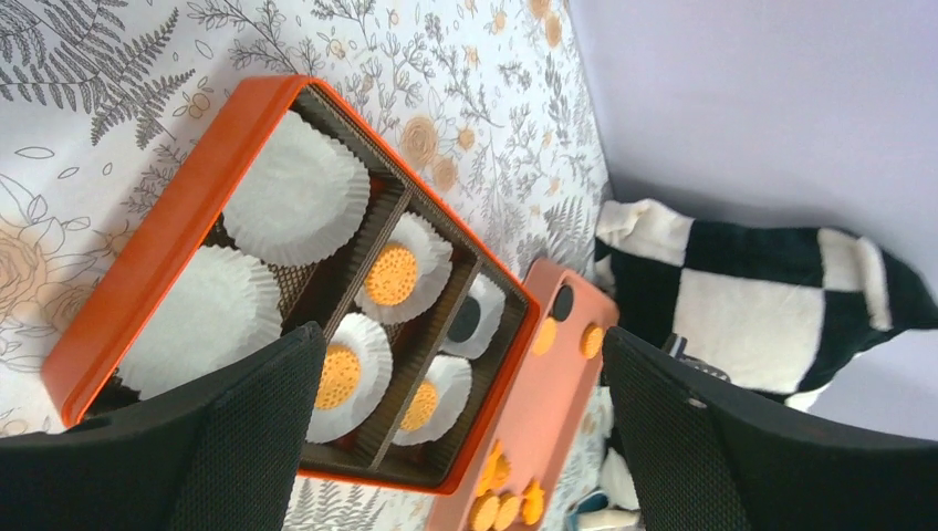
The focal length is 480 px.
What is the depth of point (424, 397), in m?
0.435
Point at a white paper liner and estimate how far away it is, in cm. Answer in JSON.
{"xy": [298, 204], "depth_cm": 30.3}
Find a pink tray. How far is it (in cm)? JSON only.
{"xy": [539, 417], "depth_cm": 62.2}
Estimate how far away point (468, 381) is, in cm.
46.4
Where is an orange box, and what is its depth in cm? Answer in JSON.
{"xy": [180, 226], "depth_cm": 22.2}
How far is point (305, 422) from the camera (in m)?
0.132
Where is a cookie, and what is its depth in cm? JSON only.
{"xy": [392, 276], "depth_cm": 36.8}
